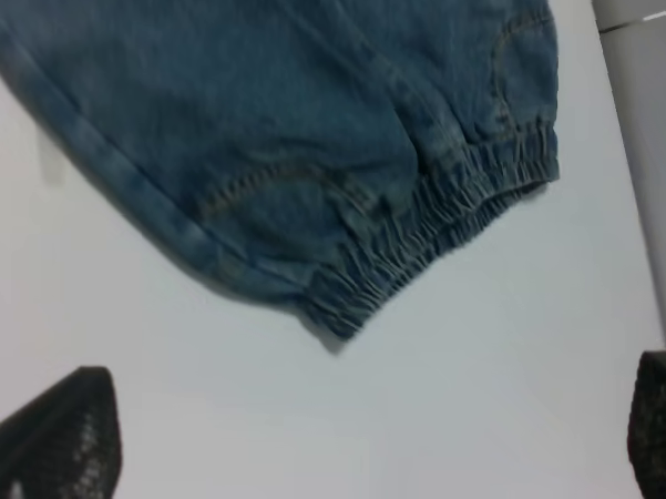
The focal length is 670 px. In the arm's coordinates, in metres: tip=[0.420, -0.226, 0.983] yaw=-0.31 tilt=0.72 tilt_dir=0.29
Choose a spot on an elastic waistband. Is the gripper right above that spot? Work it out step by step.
Elastic waistband: pixel (443, 233)
Going straight down, the gripper lands at: (35, 292)
Error right in the image: about 0.248 m
Error up in the image: about 0.027 m
Image right, in the arm's axes = (cos(yaw), sin(yaw)) = (cos(-0.31), sin(-0.31)) = (0.952, -0.305)
Image up, in the arm's axes = (-sin(yaw), cos(yaw)) = (0.305, 0.952)
Move = error right * image right + error up * image up = 0.248 * (0.952, -0.305) + 0.027 * (0.305, 0.952) = (0.244, -0.050) m
Goal = tip + move = (0.420, -0.226) + (0.244, -0.050) = (0.664, -0.276) m
Distance to move = sqrt(0.244^2 + (-0.050)^2) = 0.249 m
Lined up (within 0.02 m)? 0.249 >= 0.02, so no
